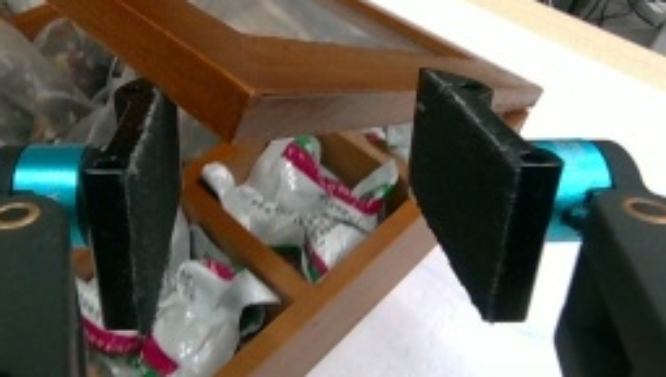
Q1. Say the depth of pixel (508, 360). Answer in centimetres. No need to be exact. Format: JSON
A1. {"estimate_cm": 23}

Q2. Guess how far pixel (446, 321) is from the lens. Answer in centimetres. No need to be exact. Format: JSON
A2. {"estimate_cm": 23}

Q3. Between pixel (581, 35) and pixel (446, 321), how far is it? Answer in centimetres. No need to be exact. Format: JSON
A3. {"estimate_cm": 27}

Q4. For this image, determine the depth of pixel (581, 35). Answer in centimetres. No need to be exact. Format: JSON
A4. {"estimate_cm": 41}

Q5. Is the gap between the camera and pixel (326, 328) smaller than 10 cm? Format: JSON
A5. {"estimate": false}

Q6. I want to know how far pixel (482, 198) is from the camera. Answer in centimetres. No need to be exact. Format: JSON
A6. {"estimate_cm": 8}

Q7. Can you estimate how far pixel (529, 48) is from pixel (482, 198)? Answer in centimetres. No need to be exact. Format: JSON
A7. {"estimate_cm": 32}

